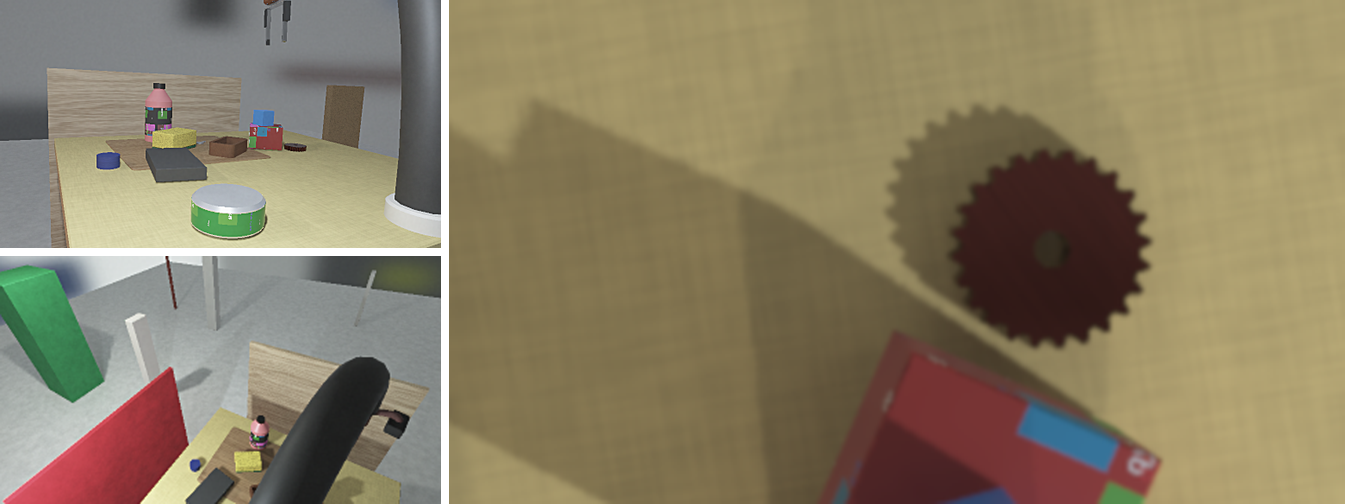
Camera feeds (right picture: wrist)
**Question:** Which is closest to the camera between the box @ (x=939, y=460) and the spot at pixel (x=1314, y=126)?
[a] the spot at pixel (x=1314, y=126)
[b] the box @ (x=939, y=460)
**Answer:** [b] the box @ (x=939, y=460)

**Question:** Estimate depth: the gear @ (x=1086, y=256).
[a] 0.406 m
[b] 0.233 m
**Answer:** [a] 0.406 m

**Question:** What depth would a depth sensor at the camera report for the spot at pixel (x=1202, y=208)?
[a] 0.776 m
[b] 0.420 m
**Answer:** [b] 0.420 m

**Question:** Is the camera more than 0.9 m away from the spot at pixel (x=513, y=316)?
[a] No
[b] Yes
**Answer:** [a] No

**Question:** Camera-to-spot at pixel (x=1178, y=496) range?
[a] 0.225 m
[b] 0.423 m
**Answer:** [b] 0.423 m

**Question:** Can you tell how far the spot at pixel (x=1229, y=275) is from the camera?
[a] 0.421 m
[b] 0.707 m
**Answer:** [a] 0.421 m

